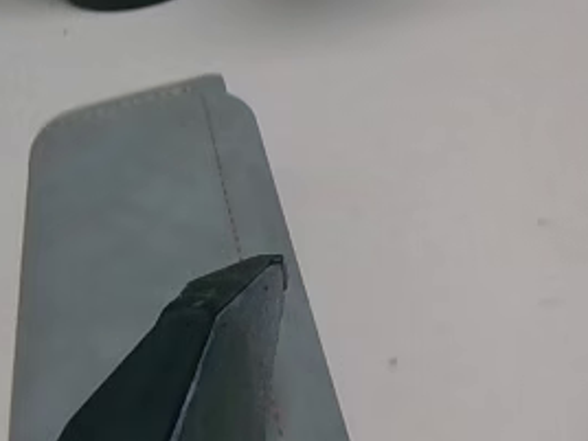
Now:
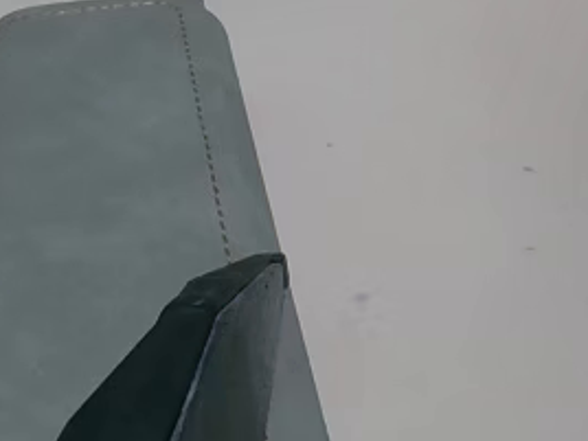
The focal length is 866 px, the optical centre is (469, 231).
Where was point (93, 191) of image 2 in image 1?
[140, 288]
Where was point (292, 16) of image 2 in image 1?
[313, 81]
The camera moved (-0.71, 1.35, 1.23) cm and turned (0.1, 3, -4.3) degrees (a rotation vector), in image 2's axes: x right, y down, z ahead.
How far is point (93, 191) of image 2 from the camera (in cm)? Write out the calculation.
Match in image 1: (140, 288)
Lens distortion: small
Corrected for the turn = (140, 288) rotated by (-0.1, -3, 4.3) degrees = (83, 264)
Parallax in y = 264 - 191 = 73 px
Pixels from centre = 264 - 231 = 33 px
Depth = (focal length × move down - pixels from centre × move ahead) / parallax = (866 × 1.35 - 33 × 1.23) / 73 = (1169.1 - 40.59) / 73 = 1128.51 / 73 = 15.5 cm
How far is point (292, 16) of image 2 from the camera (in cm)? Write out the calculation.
Match in image 1: (313, 81)
Lens distortion: small
Corrected for the turn = (313, 81) rotated by (-0.1, -3, 4.3) degrees = (278, 68)
Parallax in y = 68 - 16 = 52 px
Pixels from centre = 68 - 231 = -163 px
Depth = (focal length × move down - pixels from centre × move ahead) / parallax = (866 × 1.35 - (-163) × 1.23) / 52 = (1169.1 - (-200.49)) / 52 = 1369.59 / 52 = 26.3 cm
